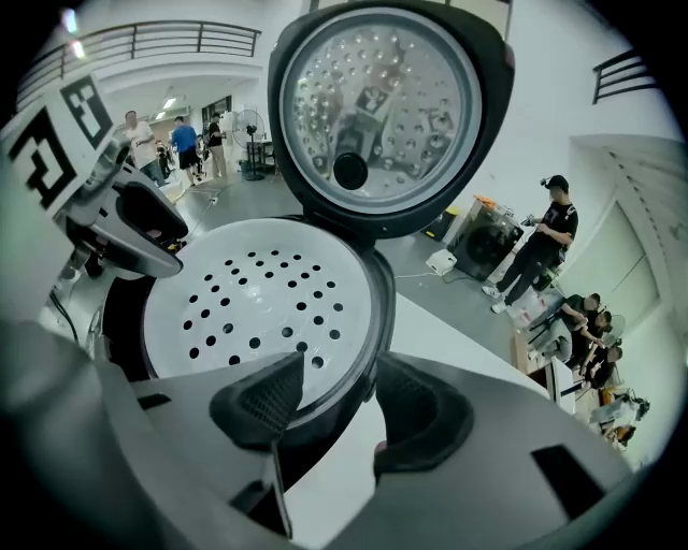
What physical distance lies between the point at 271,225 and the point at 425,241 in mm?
2392

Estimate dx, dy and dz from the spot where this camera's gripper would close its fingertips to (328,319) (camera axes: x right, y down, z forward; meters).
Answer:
(-0.004, -0.010, 0.034)

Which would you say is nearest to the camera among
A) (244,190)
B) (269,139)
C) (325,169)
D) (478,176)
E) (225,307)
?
(225,307)

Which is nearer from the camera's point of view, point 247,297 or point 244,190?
point 247,297

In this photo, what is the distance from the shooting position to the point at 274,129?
6.80 inches

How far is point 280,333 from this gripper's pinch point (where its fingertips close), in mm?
56

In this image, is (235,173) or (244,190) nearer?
(244,190)

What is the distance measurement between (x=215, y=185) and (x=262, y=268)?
396.8 centimetres

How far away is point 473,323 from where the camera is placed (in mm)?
1302

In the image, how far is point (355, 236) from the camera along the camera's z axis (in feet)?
0.724

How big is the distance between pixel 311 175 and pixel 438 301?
1.630 metres

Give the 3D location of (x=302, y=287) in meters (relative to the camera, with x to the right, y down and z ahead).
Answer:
(-0.038, 0.016, 0.158)

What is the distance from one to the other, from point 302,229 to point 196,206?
3.108 meters

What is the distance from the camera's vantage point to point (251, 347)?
0.410ft

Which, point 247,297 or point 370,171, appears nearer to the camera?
point 247,297

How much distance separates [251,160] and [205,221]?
235.8 cm

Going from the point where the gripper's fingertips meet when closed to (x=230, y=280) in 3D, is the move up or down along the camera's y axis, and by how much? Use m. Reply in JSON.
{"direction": "up", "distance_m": 0.043}

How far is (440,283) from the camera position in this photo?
5.273 ft

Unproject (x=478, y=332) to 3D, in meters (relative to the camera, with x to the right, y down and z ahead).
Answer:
(1.338, 0.594, 1.242)

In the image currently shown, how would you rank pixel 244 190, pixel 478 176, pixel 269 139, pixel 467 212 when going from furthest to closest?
pixel 269 139 > pixel 244 190 > pixel 467 212 > pixel 478 176

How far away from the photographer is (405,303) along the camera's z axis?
1.328 feet

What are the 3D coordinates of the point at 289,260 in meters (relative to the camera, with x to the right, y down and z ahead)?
(-0.057, -0.012, 0.174)

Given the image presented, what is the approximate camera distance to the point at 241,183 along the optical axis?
278.2cm

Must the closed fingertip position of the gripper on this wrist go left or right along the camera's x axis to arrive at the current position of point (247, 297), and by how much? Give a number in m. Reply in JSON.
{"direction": "left", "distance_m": 0.085}

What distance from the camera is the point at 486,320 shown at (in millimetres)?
1342

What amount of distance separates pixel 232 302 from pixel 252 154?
423.6 cm

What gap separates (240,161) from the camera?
3103mm
